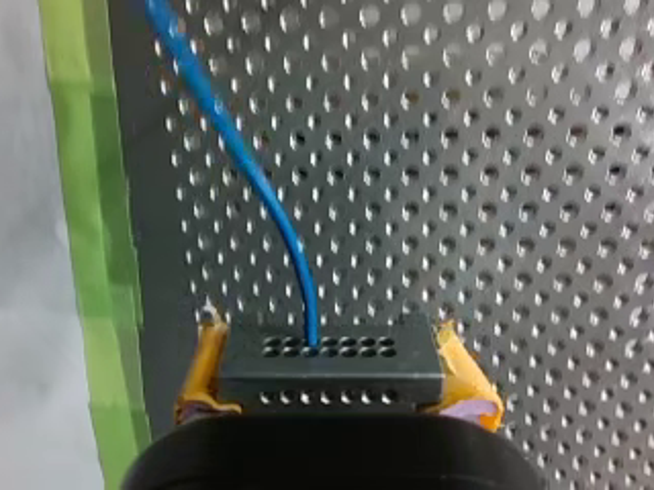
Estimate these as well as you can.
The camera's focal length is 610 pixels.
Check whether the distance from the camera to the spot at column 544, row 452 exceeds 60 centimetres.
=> No.
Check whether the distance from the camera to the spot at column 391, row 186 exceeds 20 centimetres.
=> Yes.
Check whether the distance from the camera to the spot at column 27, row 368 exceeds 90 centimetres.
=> No.
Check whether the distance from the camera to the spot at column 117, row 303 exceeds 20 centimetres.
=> Yes.
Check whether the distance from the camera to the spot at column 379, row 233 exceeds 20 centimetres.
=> Yes.
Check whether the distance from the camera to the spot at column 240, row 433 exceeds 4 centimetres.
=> Yes.
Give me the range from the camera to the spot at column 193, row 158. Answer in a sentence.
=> It's 34.5 centimetres away.
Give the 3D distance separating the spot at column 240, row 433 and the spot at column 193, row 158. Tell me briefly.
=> Just about 28.1 centimetres.
